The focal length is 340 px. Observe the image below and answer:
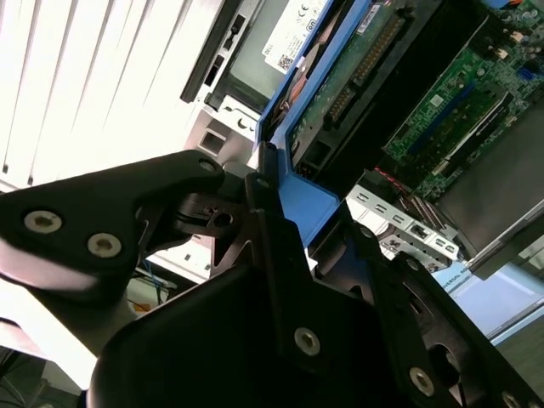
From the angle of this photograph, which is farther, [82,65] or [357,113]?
[82,65]

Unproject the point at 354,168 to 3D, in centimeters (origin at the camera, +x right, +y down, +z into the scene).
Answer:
(3.3, -1.3, 13.4)

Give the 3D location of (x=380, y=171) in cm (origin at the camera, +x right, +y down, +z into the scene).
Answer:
(10.2, -2.9, 31.5)

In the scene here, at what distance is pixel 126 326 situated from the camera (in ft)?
0.203

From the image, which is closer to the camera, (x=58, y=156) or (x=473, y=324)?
(x=473, y=324)

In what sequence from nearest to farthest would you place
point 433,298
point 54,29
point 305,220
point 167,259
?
point 433,298
point 305,220
point 54,29
point 167,259

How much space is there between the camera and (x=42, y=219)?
0.068 meters

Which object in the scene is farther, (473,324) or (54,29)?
(54,29)

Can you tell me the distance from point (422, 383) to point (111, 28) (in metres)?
0.490

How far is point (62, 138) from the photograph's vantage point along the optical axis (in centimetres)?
49.7

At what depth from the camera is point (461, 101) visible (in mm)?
401

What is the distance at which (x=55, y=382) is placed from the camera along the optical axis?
6.491ft

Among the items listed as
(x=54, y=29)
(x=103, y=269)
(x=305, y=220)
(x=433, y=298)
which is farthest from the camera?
(x=54, y=29)

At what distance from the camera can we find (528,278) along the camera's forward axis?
1.748 feet

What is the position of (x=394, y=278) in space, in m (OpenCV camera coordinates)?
(0.037, 0.023, 0.100)

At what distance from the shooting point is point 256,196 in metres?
0.109

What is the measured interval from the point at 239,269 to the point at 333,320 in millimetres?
26

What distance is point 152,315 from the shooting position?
0.064 m

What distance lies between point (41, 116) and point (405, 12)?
1.742 ft

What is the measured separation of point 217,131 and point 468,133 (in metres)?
0.294

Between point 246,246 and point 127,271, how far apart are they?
0.116ft

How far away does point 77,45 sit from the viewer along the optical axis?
1.412 feet

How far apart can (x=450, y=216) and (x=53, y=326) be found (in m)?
0.475
